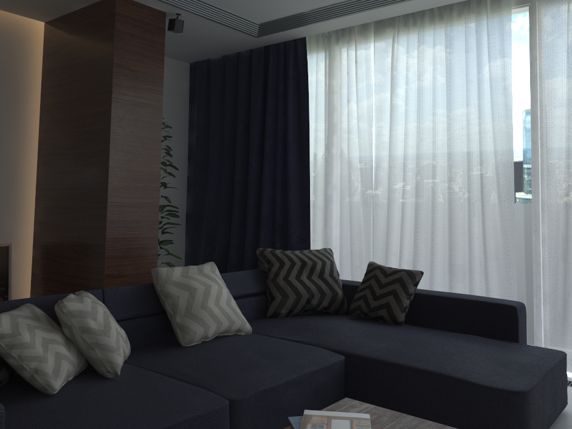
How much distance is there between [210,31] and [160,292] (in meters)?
2.64

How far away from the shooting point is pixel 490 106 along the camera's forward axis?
12.4 ft

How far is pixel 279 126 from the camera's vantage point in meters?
4.91

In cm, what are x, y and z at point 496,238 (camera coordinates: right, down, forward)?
(149, 17, 382)

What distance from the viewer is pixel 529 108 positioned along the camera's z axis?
3732 mm

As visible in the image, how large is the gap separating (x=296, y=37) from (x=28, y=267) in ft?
9.97

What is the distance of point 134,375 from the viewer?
93.0 inches

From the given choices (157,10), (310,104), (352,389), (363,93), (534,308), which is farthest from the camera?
(310,104)

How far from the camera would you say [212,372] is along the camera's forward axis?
7.90ft

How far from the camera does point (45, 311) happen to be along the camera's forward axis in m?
2.49

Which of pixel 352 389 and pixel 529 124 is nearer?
pixel 352 389

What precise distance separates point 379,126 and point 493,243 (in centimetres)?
127

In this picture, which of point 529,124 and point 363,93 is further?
point 363,93

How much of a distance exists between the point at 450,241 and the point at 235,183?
2156mm

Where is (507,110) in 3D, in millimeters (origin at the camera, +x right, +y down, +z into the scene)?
(1554, -725, 3709)

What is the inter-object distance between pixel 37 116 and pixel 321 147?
247 cm

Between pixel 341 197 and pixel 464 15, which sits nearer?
pixel 464 15

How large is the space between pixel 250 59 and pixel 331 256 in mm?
2351

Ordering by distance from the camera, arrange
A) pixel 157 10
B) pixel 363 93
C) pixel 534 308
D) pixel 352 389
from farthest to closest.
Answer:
1. pixel 363 93
2. pixel 157 10
3. pixel 534 308
4. pixel 352 389

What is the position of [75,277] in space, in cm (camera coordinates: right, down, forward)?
(-156, 47, 404)

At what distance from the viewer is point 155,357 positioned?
2635 mm

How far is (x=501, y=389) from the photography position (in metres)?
2.35

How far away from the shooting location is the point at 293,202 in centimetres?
481
